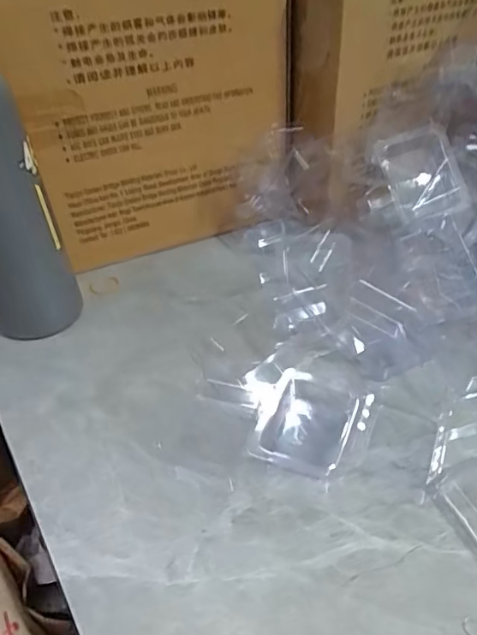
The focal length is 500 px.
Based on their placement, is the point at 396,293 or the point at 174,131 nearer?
the point at 396,293

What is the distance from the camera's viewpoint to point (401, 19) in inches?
20.66

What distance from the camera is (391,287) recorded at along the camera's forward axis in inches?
19.08

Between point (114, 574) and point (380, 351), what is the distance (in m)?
0.289

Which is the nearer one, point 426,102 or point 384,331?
point 384,331

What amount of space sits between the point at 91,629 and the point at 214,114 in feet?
1.560

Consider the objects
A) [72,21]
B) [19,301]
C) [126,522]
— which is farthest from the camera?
[19,301]

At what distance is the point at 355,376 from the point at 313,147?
268 millimetres

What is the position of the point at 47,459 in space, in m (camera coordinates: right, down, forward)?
(-0.145, 0.113, 0.392)

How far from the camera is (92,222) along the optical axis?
0.561m

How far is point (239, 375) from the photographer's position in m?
0.452

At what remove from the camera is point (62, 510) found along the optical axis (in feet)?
1.175

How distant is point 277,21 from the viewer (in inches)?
20.43

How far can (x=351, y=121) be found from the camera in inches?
22.09

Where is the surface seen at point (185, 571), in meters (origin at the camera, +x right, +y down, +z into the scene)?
(-0.034, 0.168, 0.318)

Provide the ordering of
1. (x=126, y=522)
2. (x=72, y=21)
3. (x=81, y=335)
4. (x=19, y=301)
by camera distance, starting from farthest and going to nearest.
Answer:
1. (x=19, y=301)
2. (x=81, y=335)
3. (x=72, y=21)
4. (x=126, y=522)

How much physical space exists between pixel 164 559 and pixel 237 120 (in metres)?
0.439

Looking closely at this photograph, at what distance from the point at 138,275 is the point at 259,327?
169 mm

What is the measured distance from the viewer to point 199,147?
0.561 meters

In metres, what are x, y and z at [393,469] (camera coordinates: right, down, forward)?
(0.120, 0.119, 0.366)

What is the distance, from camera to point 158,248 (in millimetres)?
614

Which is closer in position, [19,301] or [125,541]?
[125,541]

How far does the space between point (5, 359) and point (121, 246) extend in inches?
7.03
